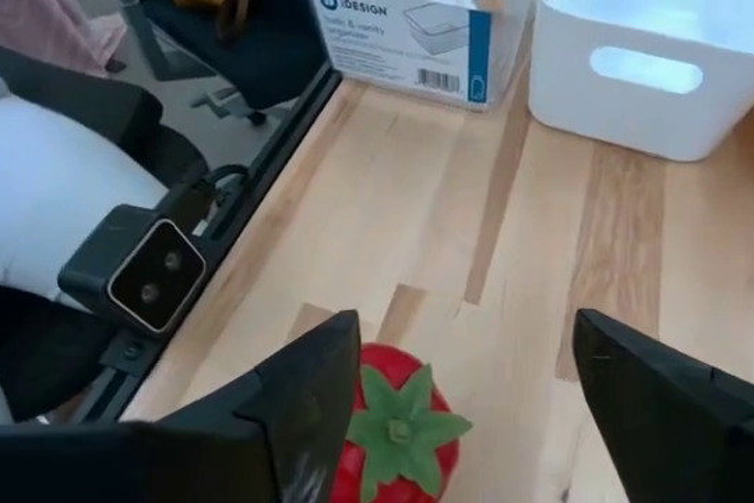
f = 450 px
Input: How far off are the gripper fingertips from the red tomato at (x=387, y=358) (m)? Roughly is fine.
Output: Around 0.06 m, I'd say.
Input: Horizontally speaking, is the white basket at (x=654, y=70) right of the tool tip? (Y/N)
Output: Y
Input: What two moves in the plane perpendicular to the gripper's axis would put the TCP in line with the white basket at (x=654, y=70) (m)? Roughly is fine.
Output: Move the gripper 0.11 m right and 0.06 m up.
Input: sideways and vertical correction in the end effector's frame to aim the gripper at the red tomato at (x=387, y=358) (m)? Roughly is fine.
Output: To line the gripper up with the red tomato at (x=387, y=358) in its own frame, it should move 0.03 m left and 0.04 m down.
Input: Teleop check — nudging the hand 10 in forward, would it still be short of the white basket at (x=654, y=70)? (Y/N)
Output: N
